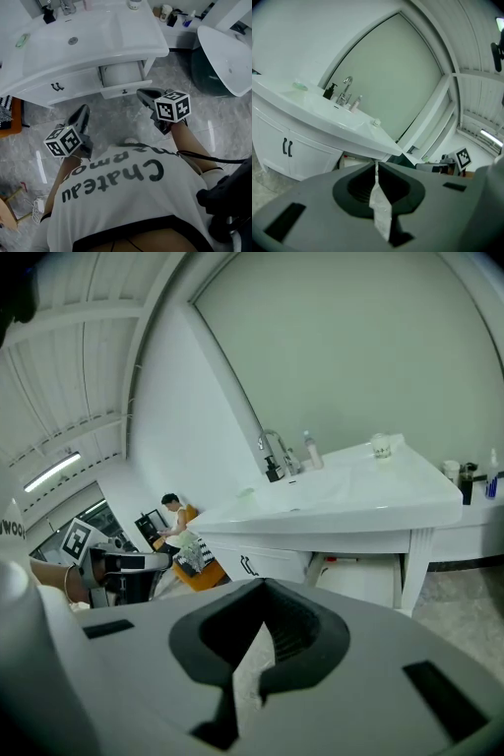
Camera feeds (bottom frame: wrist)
Depth comparison of the open drawer @ (368, 584) and pixel (352, 611): the farther is the open drawer @ (368, 584).
Pixel (300, 524) sits 11.8 inches from the camera.
The nearer to the camera, of pixel (233, 537) and pixel (196, 470), is pixel (233, 537).
The extra depth of pixel (156, 470) over pixel (197, 426) is 37.0 inches.
Measured from the camera, pixel (170, 394) is 42.3 inches away.
The direct distance between the open drawer @ (368, 584) and pixel (170, 394) works out to 69.4 inches.
